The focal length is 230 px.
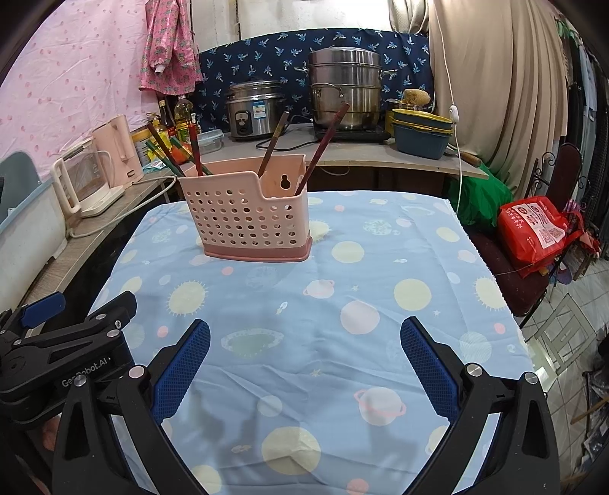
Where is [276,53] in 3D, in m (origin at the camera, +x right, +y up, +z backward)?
(-0.144, 0.967, -0.812)

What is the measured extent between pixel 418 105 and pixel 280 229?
2.821 feet

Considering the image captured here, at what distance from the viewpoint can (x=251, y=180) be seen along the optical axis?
0.275 m

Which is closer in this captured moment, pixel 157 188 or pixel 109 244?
pixel 109 244

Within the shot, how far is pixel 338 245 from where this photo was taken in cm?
37.5

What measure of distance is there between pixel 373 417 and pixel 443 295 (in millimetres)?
185

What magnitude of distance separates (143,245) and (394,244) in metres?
0.507

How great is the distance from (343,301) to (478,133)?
1.158 metres

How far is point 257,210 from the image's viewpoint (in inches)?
12.06

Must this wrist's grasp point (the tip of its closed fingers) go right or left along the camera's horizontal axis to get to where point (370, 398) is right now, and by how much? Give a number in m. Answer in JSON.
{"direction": "right", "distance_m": 0.061}

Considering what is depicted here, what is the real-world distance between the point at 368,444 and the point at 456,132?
122.1cm

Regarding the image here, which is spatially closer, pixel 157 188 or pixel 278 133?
pixel 278 133

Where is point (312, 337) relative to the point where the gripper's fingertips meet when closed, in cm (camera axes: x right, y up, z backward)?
(0.6, -5.5, -12.5)

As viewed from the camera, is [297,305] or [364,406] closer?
[364,406]

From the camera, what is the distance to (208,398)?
7.88 inches

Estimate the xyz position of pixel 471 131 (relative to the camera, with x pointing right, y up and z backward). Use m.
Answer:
(0.803, 0.606, -0.813)

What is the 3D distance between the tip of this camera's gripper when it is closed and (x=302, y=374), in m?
0.126

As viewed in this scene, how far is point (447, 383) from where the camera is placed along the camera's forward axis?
0.060m

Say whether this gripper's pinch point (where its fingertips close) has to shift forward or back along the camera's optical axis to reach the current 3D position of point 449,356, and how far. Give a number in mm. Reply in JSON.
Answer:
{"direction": "back", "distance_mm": 60}

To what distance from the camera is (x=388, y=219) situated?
16.77 inches

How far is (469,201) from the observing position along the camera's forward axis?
73.2 cm

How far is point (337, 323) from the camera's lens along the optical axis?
26.7 cm

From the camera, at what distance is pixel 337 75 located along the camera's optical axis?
2.032 feet

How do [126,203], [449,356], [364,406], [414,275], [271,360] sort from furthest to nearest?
[126,203], [414,275], [271,360], [364,406], [449,356]

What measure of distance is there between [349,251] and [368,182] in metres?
0.503

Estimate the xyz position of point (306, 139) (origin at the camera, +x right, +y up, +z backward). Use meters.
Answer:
(0.003, 0.448, -0.830)

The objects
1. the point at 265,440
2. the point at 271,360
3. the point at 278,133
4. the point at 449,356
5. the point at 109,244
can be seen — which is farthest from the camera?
the point at 109,244
